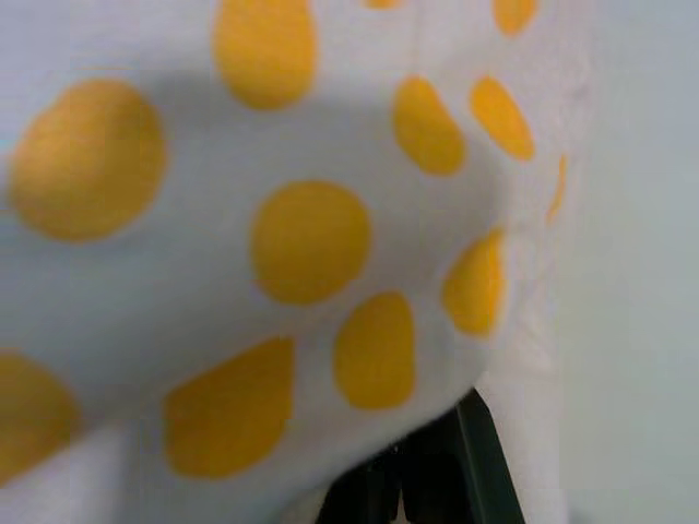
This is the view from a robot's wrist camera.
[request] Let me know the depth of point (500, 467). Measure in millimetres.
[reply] 66 millimetres
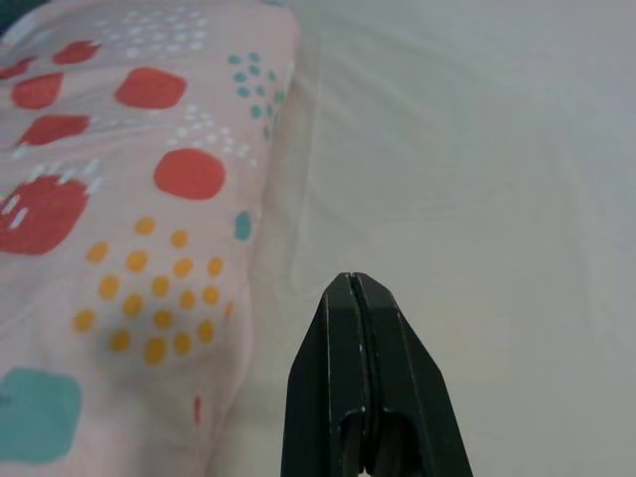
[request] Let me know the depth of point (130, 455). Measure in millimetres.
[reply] 240 millimetres
